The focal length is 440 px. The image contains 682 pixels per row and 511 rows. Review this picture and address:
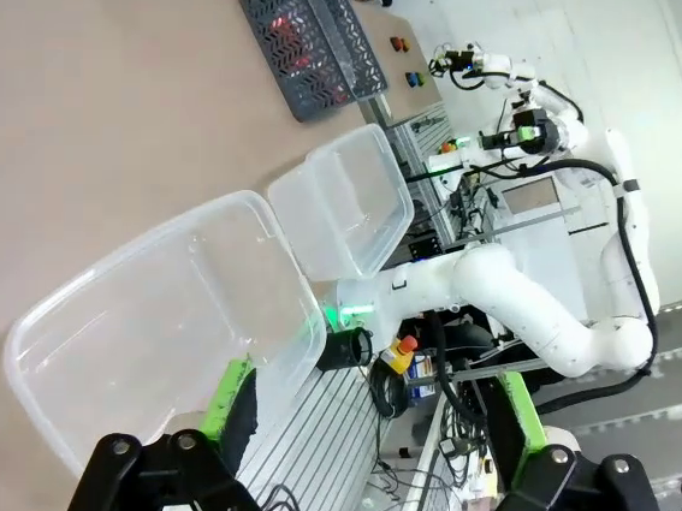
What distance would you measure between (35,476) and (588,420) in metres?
3.226

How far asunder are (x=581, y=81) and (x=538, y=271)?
5.857ft

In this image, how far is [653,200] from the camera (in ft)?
9.427

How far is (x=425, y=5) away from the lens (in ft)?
9.436

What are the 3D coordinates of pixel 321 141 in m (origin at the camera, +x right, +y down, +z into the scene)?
(-0.039, -0.226, 0.843)

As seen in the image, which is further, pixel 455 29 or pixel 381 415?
pixel 455 29

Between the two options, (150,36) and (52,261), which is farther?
(150,36)

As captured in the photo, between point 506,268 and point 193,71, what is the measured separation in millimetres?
672

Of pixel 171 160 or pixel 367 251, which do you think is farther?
pixel 367 251

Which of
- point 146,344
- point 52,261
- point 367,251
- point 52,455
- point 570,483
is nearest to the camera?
point 570,483

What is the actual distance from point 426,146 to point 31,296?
2.020 meters

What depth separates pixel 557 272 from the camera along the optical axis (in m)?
1.948

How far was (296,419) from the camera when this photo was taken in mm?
799

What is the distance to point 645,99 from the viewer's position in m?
2.603

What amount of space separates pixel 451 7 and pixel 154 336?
10.627ft

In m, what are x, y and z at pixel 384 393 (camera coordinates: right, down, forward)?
(0.109, 0.349, 1.061)

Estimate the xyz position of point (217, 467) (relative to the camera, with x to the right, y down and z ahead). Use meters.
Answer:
(-0.029, 0.049, 0.090)

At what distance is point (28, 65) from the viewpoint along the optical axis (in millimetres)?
350

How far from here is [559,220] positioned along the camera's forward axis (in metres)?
1.918

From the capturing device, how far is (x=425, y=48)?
9.901ft

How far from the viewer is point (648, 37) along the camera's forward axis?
2.401m

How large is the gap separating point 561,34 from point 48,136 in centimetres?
333.6

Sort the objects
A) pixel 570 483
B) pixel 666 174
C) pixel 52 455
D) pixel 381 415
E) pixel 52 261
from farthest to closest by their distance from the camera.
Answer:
1. pixel 666 174
2. pixel 381 415
3. pixel 52 261
4. pixel 52 455
5. pixel 570 483
